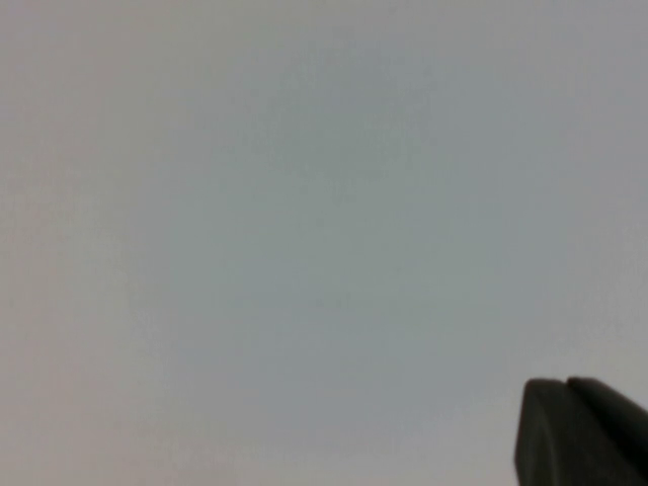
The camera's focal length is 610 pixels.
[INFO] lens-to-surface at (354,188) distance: 35 centimetres
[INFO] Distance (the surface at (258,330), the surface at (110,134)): 14 centimetres
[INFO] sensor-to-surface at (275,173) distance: 35 centimetres
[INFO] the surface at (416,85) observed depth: 33 centimetres
